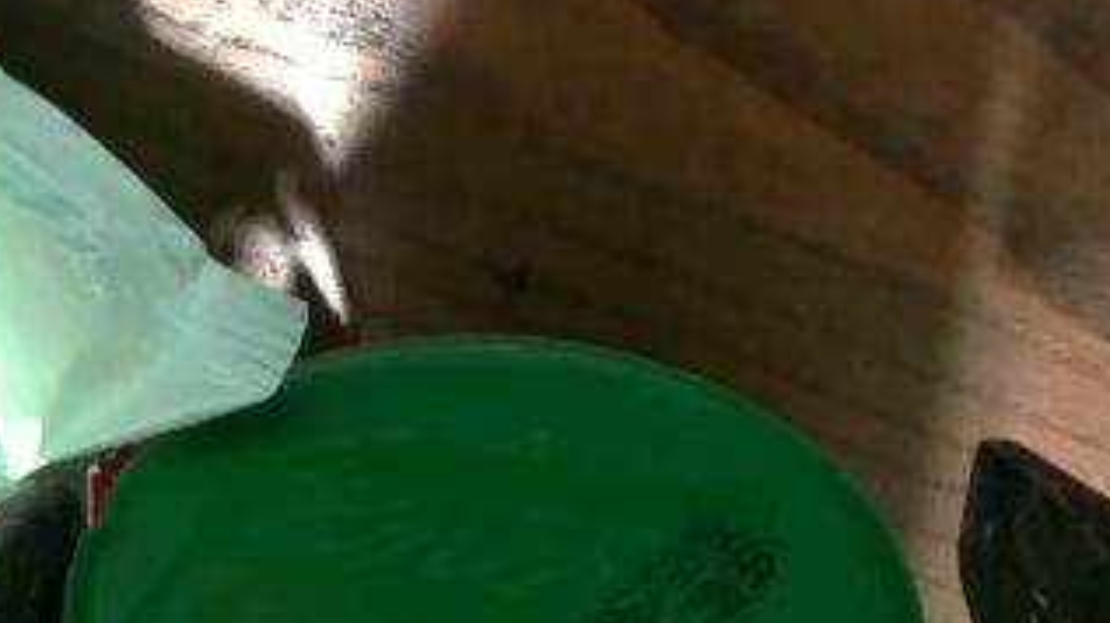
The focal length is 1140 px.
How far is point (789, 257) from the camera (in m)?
0.116
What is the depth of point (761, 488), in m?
0.093
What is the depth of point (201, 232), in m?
0.126
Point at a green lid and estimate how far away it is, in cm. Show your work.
Location: (498, 565)
Edge pixels: (78, 558), (901, 558)
Apparent size = 901 - 78 = 823 px
Real size ≈ 6.3 cm
Distance from the camera = focal length × real size / apparent size = 1140 × 6.3 / 823 = 8.7 cm
